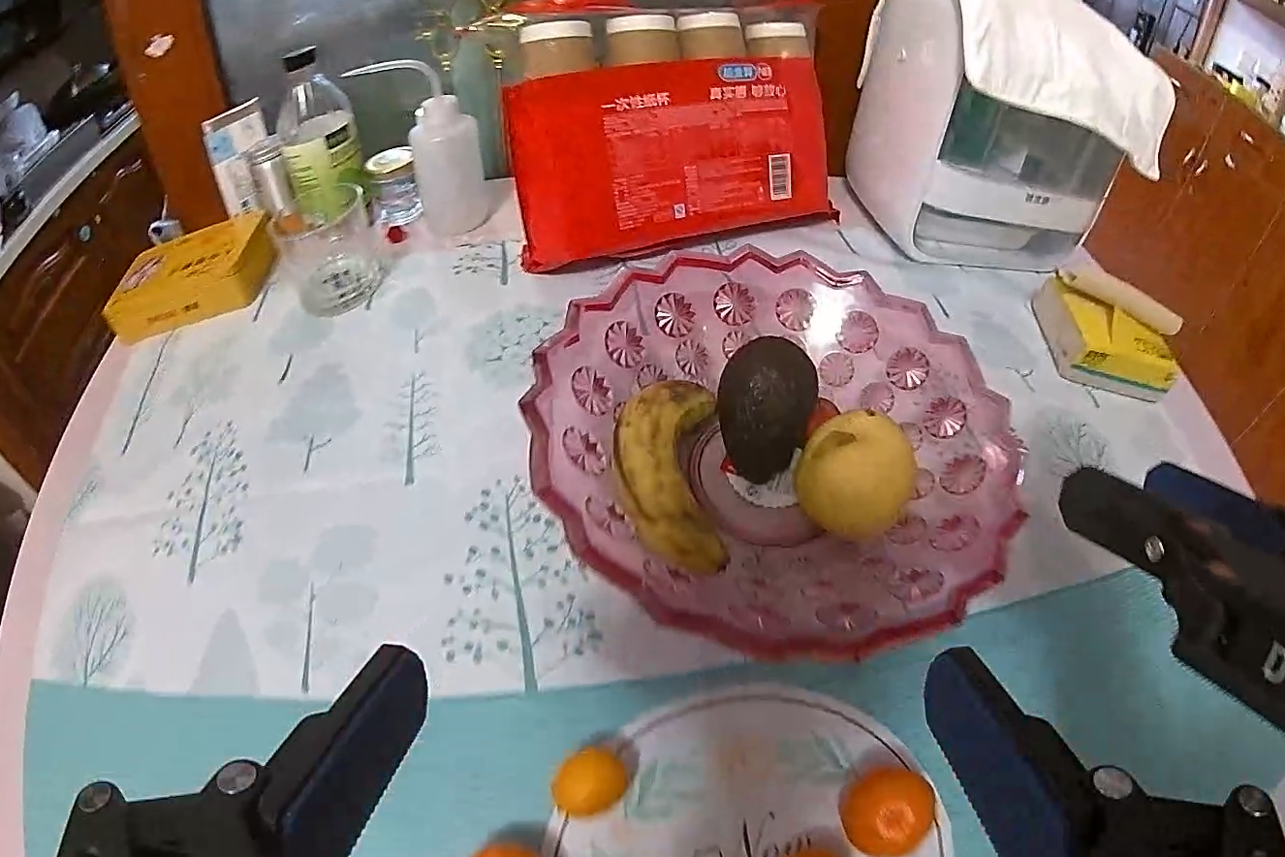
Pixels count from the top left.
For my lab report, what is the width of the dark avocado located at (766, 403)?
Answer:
0.055 m.
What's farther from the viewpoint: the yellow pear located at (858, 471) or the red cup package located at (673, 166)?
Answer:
The red cup package.
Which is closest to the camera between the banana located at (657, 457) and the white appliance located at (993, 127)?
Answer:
The banana.
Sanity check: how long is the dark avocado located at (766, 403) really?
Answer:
0.083 m.
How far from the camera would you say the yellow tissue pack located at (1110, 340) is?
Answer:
0.406 m.
